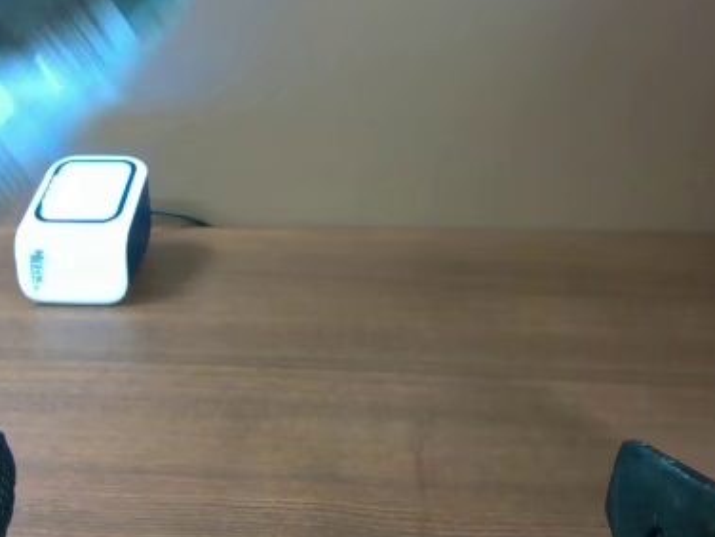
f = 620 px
Query: In this photo, does the surface at column 107, row 240 lie less than 0.3 m from the point the shot was taken from? Return a boolean.
Result: false
Query: How far is the surface at column 231, row 37 from me, looking through this camera, in metres? A rough figure will do.
Result: approximately 0.55 m
Query: The surface at column 617, row 42 vs the surface at column 501, row 532: how much deeper into the scene is the first, in metres? A rough figure will do.
Result: approximately 0.26 m
Query: Depth reading at the surface at column 704, row 532, in metres? A rough figure will do.
Result: approximately 0.08 m
Query: How far is the surface at column 501, row 532 located from the surface at column 617, row 42, in metres? A rough figure will do.
Result: approximately 0.46 m
